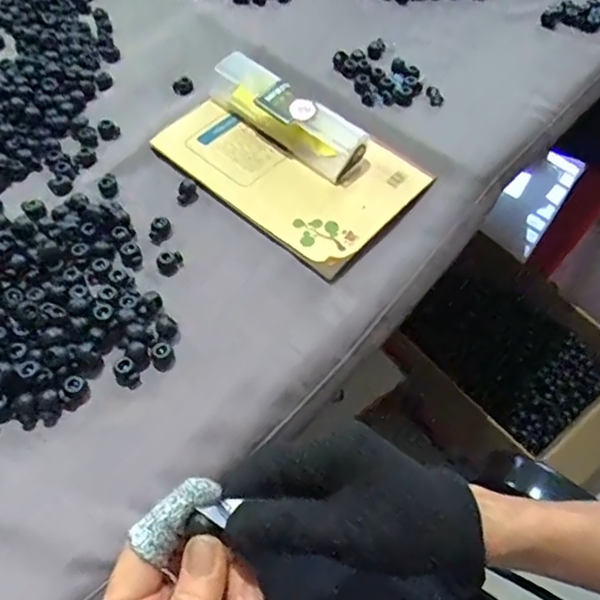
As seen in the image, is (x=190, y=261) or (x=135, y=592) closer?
(x=135, y=592)

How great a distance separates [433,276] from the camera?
0.478 meters

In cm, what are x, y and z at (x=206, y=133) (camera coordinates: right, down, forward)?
(-8.3, -14.8, 51.7)

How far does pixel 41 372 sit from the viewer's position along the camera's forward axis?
1.222 feet

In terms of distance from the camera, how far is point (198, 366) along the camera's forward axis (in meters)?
0.400

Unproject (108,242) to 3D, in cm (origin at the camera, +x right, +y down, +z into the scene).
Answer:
(-14.7, -4.4, 44.7)

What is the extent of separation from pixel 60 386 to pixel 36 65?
337 mm

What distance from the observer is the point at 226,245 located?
461 mm

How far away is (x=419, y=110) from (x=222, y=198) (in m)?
0.207

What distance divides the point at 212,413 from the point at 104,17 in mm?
472

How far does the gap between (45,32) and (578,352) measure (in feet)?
2.608

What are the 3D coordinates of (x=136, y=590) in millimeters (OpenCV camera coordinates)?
(-69, 123, 248)

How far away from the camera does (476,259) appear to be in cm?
86.0

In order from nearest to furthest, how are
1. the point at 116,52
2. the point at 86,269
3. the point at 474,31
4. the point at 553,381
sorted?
the point at 86,269 < the point at 116,52 < the point at 474,31 < the point at 553,381

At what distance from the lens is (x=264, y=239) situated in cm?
46.6

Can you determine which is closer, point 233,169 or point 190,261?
point 190,261

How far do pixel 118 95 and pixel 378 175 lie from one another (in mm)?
266

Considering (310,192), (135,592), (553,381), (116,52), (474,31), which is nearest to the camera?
(135,592)

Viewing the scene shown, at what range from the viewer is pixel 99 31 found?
2.002 feet

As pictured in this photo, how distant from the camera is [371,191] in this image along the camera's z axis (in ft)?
1.592

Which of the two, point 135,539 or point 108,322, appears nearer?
point 135,539

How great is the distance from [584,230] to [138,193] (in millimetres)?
857

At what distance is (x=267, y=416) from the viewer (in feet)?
1.263
